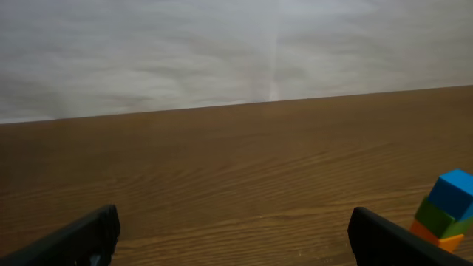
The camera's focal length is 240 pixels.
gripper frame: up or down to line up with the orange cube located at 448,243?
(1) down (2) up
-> 1
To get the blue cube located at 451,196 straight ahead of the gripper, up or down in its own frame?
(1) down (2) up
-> 1
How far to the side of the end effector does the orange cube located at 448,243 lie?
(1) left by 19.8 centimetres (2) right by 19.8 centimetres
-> 2
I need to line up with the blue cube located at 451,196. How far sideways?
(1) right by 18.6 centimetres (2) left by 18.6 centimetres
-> 1
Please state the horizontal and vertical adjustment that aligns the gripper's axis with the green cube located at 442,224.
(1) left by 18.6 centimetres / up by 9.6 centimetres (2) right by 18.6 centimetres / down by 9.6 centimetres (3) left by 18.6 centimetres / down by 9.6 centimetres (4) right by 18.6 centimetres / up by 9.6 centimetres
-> 2
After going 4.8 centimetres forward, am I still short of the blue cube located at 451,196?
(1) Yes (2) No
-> 1
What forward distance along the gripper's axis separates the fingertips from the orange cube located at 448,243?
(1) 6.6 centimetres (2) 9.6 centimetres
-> 2
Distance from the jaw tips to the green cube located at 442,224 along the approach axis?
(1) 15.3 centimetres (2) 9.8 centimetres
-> 2
